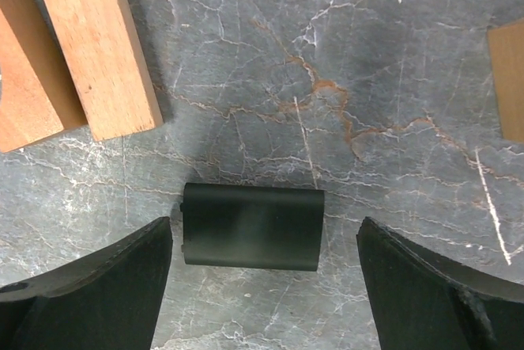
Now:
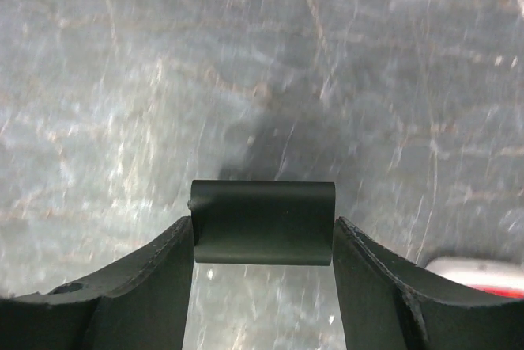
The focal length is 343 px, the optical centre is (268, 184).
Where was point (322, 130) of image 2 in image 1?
[313, 290]
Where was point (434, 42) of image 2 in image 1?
[418, 228]
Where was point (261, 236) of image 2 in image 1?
moved
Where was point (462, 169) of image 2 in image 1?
hidden
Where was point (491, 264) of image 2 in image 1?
out of view
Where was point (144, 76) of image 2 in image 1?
hidden
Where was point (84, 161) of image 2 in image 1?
hidden
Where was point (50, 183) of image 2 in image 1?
hidden
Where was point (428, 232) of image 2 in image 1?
out of view
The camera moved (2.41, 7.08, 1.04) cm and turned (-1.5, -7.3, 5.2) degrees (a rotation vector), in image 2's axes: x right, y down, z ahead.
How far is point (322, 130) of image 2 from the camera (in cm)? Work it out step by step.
Match in image 1: (313, 290)
Lens distortion: small
Corrected for the turn = (313, 290) rotated by (1.5, 7.3, -5.2) degrees = (367, 276)
Parallax in y = 276 - 130 = 146 px
Pixels from centre = 276 - 184 = 92 px
Depth = (focal length * move down - pixels from centre * move ahead) / parallax = (343 * 7.08 - 92 * 1.04) / 146 = (2428.44 - 95.68) / 146 = 2332.76 / 146 = 16.0 cm
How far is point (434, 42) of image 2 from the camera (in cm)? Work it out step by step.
Match in image 1: (418, 228)
Lens distortion: small
Corrected for the turn = (418, 228) rotated by (1.5, 7.3, -5.2) degrees = (476, 205)
Parallax in y = 205 - 42 = 163 px
Pixels from centre = 205 - 184 = 21 px
Depth = (focal length * move down - pixels from centre * move ahead) / parallax = (343 * 7.08 - 21 * 1.04) / 163 = (2428.44 - 21.84) / 163 = 2406.6 / 163 = 14.8 cm
